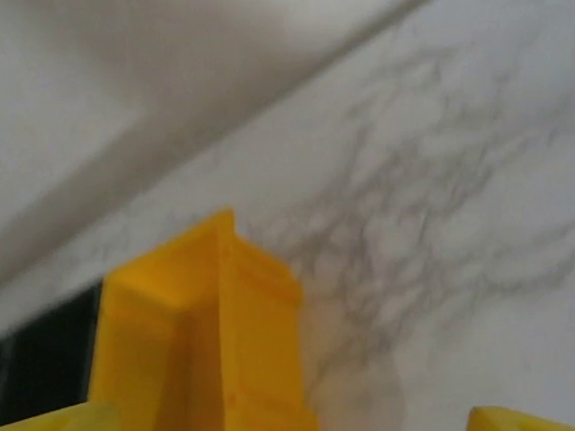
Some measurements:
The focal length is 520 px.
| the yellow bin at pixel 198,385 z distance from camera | 38 centimeters |
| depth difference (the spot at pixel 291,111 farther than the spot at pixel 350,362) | 15 centimeters |
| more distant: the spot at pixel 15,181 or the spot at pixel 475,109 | the spot at pixel 15,181 |
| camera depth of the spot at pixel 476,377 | 26 centimeters |
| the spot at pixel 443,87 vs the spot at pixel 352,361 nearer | the spot at pixel 352,361 |
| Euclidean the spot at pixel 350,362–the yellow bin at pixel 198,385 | 12 centimeters |
